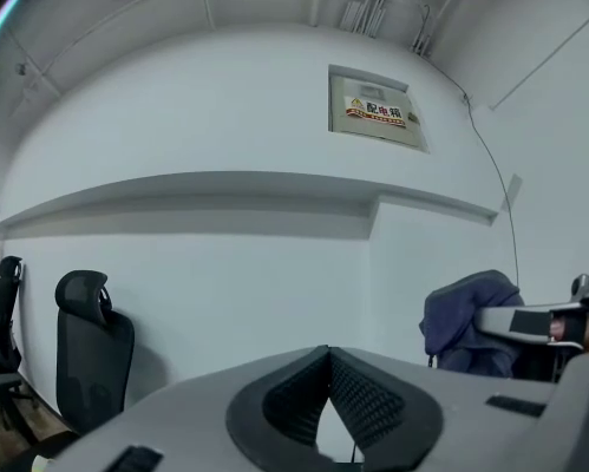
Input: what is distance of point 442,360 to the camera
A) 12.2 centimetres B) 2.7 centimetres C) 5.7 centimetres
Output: A
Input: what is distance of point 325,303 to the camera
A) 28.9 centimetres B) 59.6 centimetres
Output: B
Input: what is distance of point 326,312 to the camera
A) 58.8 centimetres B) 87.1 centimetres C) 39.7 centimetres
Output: A
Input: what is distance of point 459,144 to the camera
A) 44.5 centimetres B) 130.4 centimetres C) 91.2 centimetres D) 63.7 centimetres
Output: D
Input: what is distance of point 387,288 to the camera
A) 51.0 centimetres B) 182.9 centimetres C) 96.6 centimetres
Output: A
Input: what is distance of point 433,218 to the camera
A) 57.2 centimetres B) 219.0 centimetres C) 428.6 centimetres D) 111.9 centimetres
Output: A
